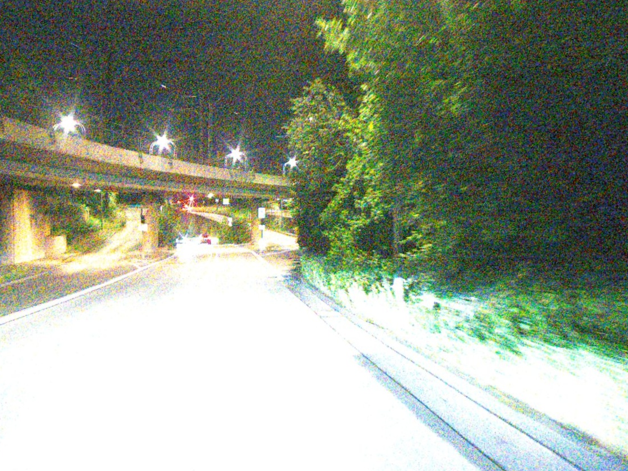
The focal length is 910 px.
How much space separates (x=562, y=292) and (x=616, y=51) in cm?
539

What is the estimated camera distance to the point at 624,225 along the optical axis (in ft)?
37.6

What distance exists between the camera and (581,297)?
40.9ft

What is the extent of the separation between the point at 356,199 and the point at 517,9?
13.2 meters

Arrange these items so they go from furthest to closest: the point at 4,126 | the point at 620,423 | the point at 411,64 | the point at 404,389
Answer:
the point at 4,126 → the point at 411,64 → the point at 404,389 → the point at 620,423

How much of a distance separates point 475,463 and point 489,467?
0.16 m

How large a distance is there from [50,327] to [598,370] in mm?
12200

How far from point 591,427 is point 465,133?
459cm

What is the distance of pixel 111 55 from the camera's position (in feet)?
222

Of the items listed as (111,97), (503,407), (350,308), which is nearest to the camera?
(503,407)

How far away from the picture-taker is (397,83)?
12418mm

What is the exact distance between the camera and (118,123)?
5630 centimetres

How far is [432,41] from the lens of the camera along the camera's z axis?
10720 mm

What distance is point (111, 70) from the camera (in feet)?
221

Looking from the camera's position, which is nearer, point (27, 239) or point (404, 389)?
point (404, 389)

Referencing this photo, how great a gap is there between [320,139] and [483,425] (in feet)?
70.1

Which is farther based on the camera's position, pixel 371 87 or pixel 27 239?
pixel 27 239

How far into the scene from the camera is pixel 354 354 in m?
13.2

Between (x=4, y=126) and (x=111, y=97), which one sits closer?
(x=4, y=126)

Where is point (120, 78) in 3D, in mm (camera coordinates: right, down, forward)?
(-14440, -11186, 67450)

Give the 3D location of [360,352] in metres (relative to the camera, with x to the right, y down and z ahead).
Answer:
(0.68, 1.66, 13.64)

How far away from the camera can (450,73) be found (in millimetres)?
12356

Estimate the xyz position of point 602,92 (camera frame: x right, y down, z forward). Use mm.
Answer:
(3066, -1451, 9959)
